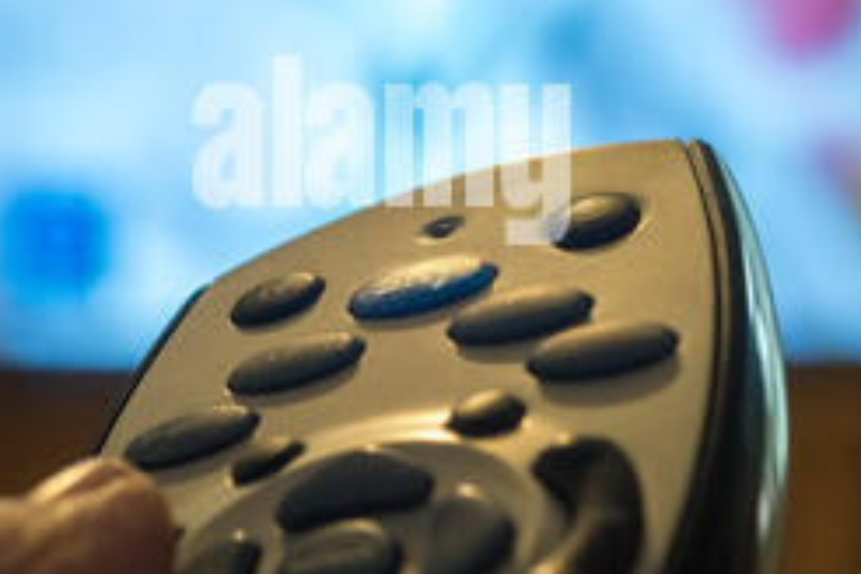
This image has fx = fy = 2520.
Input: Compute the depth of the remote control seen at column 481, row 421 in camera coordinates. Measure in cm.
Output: Depth: 22.2 cm.
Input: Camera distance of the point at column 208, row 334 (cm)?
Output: The camera is 25.5 cm from the point at column 208, row 334.
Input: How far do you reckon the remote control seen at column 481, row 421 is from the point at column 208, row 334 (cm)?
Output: ~4.3 cm
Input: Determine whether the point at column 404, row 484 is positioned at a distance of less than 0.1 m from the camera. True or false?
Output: false
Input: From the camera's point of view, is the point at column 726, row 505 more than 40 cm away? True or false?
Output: false
